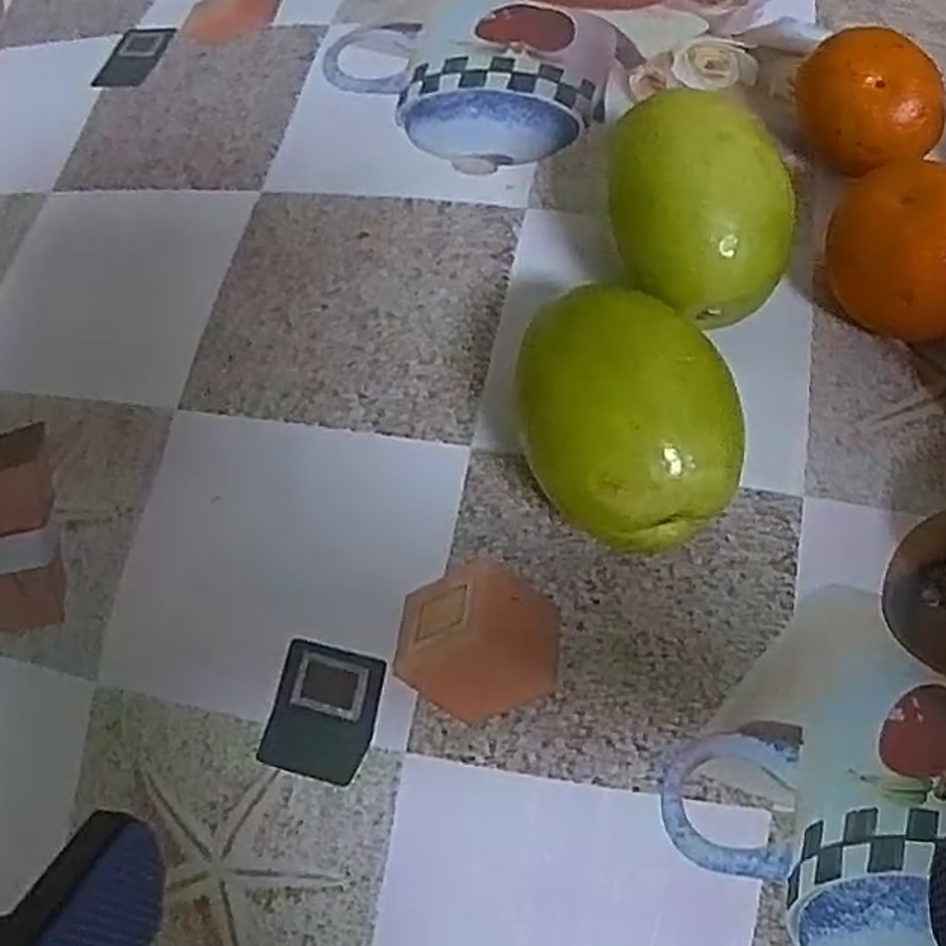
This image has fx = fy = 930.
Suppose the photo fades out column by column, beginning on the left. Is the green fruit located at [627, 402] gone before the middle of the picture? no
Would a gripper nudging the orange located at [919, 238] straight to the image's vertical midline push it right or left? left
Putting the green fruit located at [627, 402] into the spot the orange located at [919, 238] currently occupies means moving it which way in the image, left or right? right
